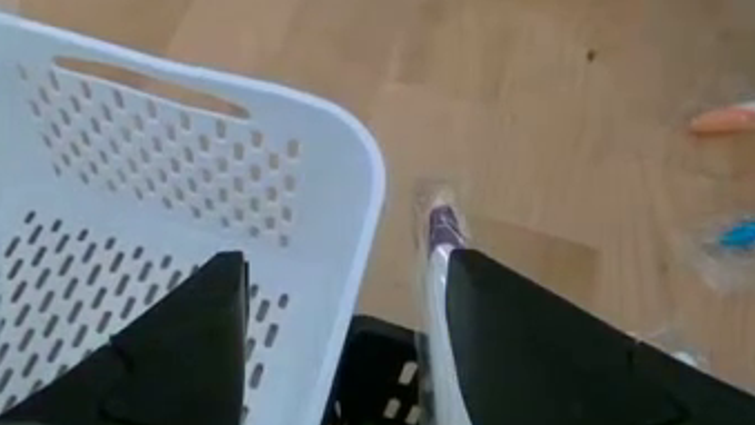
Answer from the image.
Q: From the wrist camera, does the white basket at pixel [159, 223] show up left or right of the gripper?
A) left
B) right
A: A) left
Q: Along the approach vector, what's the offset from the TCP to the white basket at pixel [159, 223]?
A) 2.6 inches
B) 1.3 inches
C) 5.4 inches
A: C) 5.4 inches
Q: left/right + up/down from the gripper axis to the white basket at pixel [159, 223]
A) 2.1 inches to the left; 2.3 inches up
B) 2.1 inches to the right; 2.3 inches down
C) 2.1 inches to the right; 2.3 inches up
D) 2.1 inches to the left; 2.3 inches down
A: D) 2.1 inches to the left; 2.3 inches down
